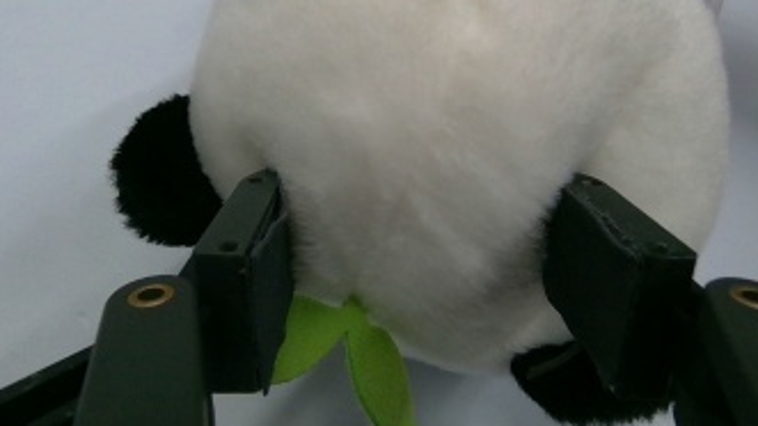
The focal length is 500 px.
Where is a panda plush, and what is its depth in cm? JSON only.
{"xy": [461, 49], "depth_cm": 8.9}
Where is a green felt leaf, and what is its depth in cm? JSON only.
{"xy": [395, 392], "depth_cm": 10.2}
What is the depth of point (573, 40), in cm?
8.3
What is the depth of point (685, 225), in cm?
9.6
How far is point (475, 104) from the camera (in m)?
0.082
